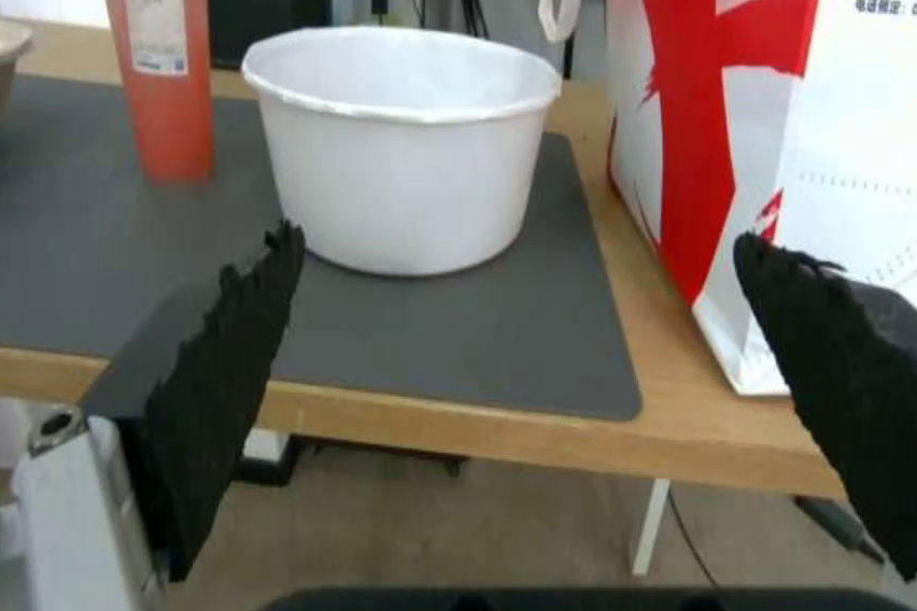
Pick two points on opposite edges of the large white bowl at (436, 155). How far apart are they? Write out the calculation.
True size: about 18.0 cm
Edges: (267, 140), (534, 164)
Apparent size = sqrt((534 - 267)^2 + (164 - 140)^2) = 268 px
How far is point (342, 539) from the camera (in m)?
1.138
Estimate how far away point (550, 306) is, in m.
0.352
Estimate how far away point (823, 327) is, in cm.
9.5
